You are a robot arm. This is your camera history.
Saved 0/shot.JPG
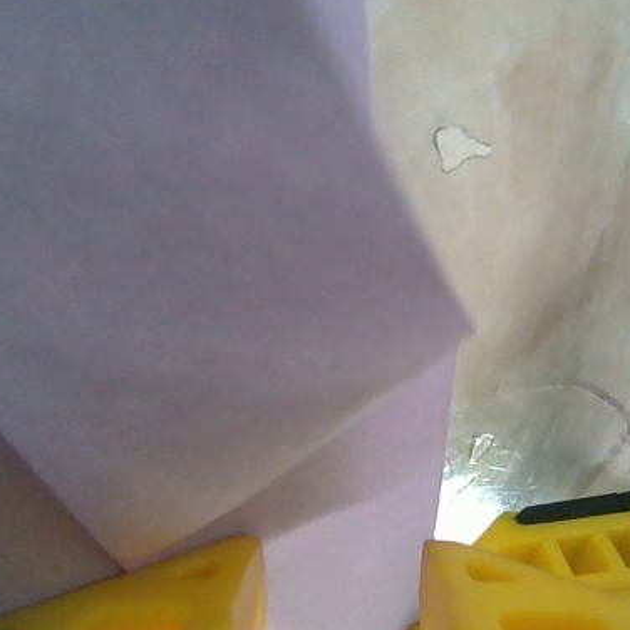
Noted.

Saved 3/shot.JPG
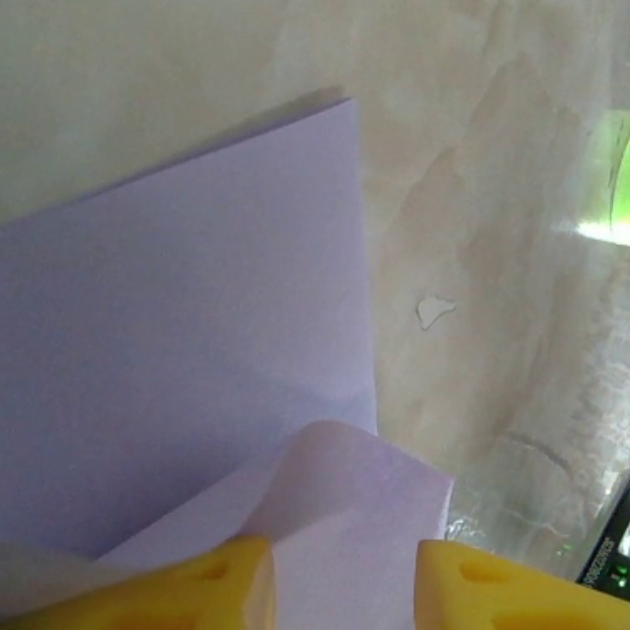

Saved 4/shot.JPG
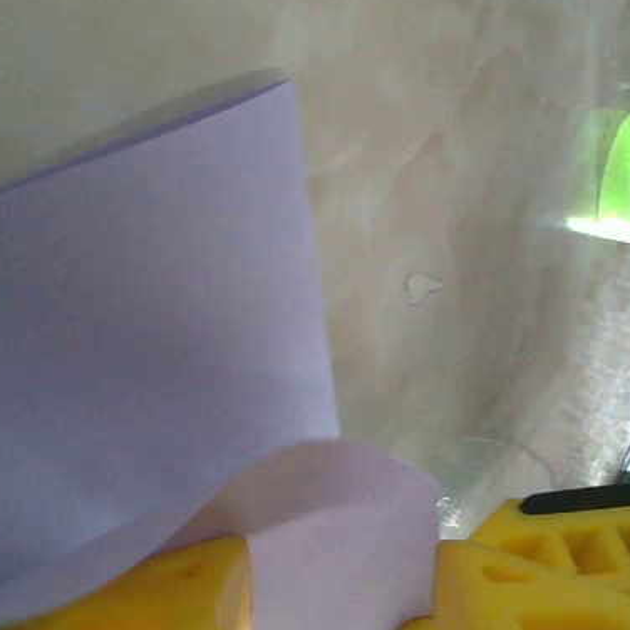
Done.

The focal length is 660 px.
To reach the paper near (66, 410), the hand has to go left.
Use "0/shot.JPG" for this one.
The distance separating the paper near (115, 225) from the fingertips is 2.3 inches.
